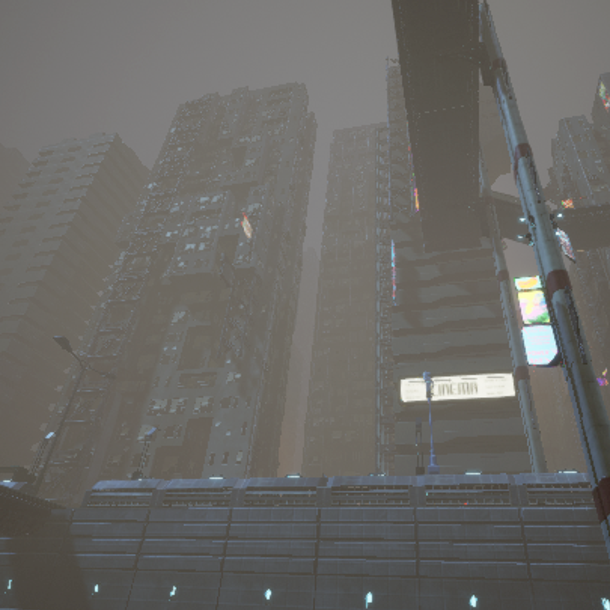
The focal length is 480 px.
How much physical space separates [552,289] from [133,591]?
1205 inches

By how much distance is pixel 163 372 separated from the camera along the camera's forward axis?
5882cm

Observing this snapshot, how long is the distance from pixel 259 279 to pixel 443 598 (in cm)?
4247

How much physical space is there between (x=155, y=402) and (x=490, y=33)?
4904 cm

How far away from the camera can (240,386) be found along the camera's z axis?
54655 millimetres

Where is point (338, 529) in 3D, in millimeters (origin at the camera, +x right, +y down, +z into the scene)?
(2113, 13654, 29849)

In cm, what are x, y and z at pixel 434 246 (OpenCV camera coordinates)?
(1431, -651, 5178)

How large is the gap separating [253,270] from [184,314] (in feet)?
35.7

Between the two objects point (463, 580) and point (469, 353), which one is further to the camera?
point (469, 353)

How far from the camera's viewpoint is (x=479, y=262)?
5137 cm

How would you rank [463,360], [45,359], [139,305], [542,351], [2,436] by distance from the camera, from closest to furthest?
[542,351]
[463,360]
[139,305]
[2,436]
[45,359]

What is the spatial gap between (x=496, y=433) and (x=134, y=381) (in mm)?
41972

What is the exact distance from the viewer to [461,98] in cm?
3771

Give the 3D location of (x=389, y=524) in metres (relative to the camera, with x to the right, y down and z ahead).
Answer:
(5.15, 13.18, 29.16)

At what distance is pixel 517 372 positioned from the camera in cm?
3466

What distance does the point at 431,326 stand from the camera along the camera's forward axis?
4881 cm

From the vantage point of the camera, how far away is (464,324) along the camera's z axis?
48.9 meters

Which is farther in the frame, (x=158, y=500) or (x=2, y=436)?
(x=2, y=436)

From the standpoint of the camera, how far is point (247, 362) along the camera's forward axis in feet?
184

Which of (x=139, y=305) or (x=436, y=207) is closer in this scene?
(x=436, y=207)

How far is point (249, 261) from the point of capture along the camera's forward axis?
201 feet

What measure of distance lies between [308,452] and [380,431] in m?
26.8

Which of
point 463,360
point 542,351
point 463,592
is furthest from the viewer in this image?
point 463,360
